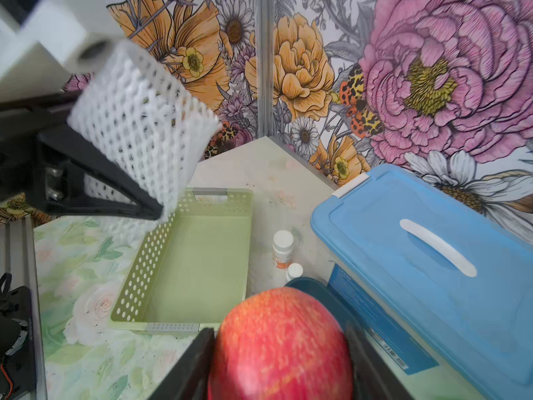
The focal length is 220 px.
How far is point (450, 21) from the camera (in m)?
0.364
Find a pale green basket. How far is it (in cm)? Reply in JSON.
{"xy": [185, 279], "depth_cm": 46.7}
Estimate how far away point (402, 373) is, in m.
0.377
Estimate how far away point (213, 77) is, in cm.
65.2
